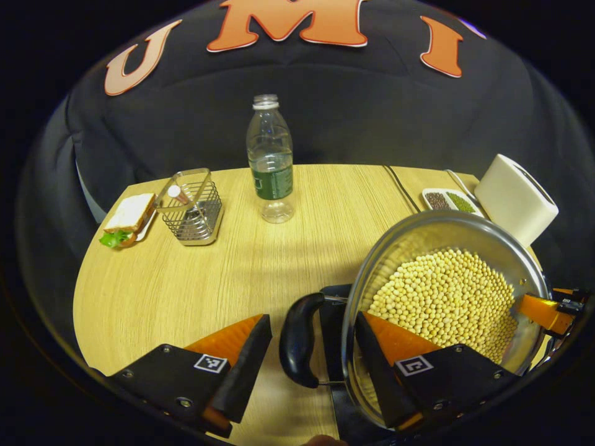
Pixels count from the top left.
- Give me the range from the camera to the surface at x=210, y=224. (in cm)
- It's 27.7 centimeters away.
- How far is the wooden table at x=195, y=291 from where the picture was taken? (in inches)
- Estimated at 8.8 inches.
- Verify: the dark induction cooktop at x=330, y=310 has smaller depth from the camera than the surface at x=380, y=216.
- Yes
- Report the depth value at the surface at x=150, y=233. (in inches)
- Its depth is about 11.8 inches.
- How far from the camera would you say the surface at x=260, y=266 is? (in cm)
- Somewhere near 24.7 centimeters.
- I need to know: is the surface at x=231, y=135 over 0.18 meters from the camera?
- Yes
